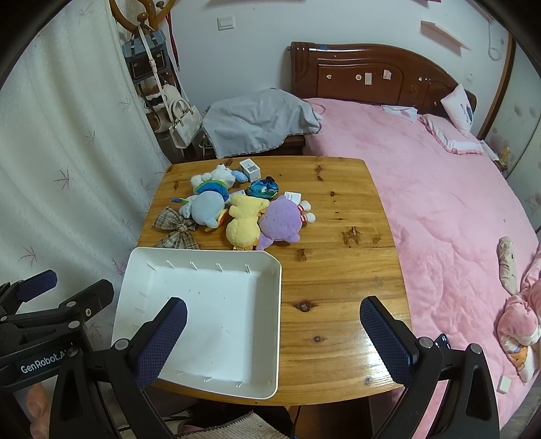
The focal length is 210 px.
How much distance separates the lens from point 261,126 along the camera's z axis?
2.800 ft

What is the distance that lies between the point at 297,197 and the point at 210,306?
29.9 cm

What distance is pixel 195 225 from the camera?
47.6cm

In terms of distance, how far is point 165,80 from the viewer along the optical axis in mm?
655

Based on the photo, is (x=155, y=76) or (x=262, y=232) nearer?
(x=262, y=232)

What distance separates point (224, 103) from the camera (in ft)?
2.839

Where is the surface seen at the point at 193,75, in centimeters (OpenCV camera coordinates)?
(-43.4, -91.1, 84.0)

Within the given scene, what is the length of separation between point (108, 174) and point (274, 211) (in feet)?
1.651

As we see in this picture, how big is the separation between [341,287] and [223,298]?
229 mm

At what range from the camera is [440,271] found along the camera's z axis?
0.449 meters

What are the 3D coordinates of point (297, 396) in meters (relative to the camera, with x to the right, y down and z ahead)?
(0.044, 0.275, 0.284)

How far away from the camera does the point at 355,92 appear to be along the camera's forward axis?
3.113 ft

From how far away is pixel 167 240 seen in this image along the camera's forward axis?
450mm

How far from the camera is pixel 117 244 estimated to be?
510 millimetres

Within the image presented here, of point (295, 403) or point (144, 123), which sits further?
point (144, 123)

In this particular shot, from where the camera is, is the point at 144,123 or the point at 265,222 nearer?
the point at 265,222

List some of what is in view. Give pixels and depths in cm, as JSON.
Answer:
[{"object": "pink bed", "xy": [439, 188], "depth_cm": 63.3}]

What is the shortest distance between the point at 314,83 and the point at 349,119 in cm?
30.4
